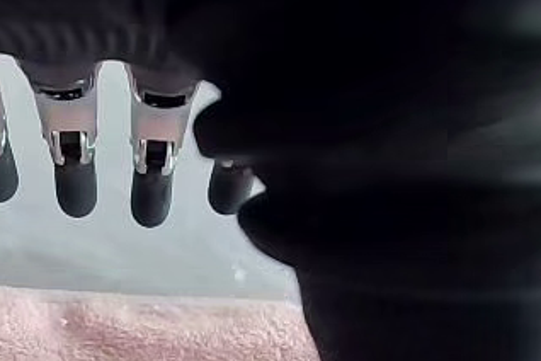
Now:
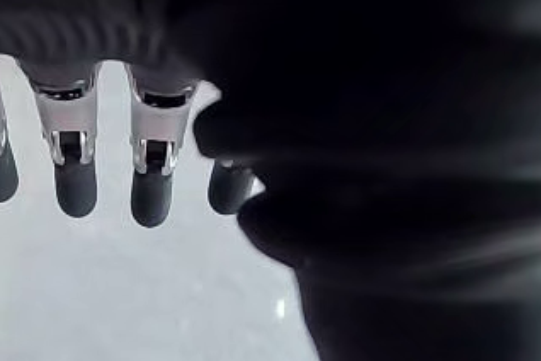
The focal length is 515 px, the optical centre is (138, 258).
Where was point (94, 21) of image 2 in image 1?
on the gripper
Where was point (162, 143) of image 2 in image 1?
on the gripper
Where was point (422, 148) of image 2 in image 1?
on the gripper
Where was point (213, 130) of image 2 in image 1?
on the gripper
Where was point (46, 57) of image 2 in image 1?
on the gripper
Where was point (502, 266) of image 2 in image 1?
on the gripper
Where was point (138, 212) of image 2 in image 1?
on the gripper
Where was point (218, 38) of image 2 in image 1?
on the gripper
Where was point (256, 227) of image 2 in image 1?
on the gripper
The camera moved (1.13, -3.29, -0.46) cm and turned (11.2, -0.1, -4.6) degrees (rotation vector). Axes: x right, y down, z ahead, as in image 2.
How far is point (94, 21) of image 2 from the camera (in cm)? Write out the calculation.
In image 1: it moves with the camera, so can't triangulate
Estimated depth ≈ 7.1 cm
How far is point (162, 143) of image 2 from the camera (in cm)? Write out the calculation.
In image 1: it moves with the camera, so can't triangulate
Estimated depth ≈ 14.3 cm
